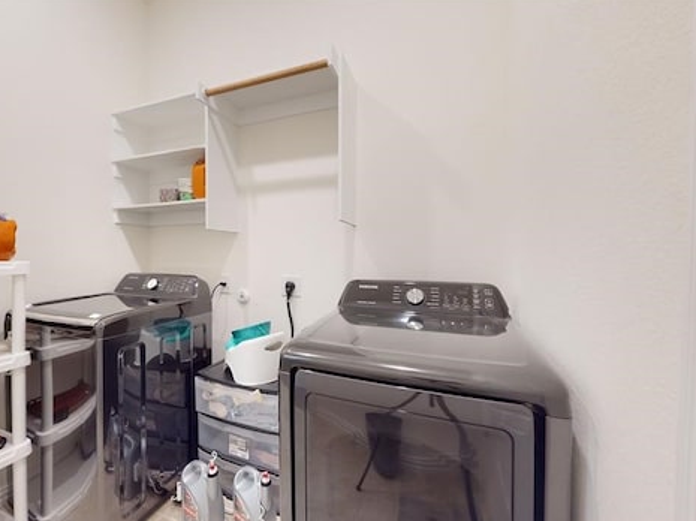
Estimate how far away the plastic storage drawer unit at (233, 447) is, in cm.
132.4
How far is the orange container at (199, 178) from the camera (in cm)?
176.3
